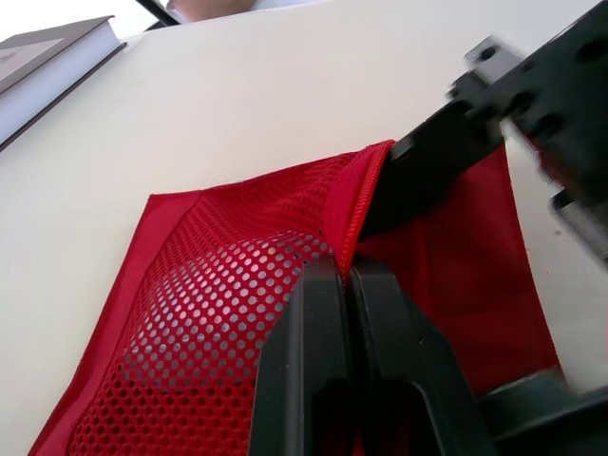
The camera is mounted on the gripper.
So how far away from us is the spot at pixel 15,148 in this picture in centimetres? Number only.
35.1

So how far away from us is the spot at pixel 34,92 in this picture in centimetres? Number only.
35.7

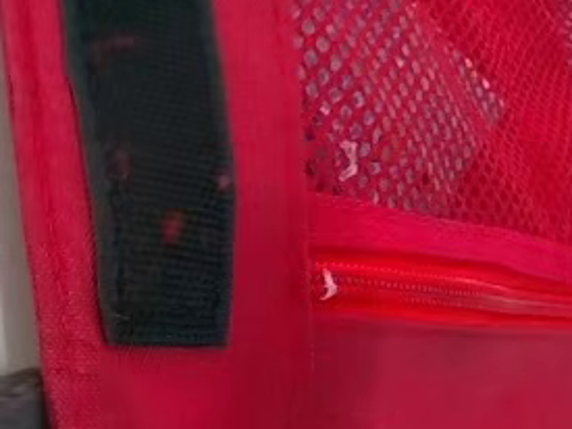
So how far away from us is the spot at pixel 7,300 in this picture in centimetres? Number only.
9.1

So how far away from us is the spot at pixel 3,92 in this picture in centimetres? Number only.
10.2

